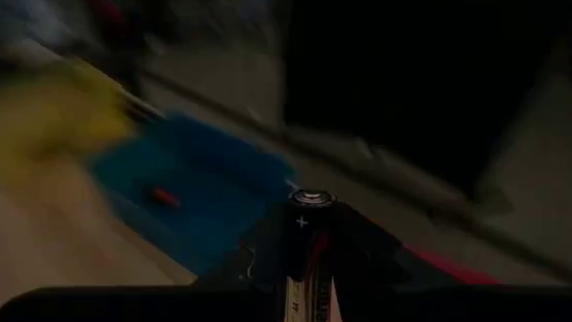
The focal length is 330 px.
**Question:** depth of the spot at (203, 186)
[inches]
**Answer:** Somewhere near 15.6 in.

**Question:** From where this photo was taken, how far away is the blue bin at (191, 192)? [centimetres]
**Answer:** Depth: 38.5 cm.

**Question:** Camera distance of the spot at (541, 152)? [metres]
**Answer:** 1.860 m from the camera.

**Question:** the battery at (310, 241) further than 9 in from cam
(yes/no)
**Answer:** no

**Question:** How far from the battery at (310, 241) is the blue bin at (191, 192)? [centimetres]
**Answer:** Best guess: 31.6 cm.

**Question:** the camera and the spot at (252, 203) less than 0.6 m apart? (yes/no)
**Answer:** yes

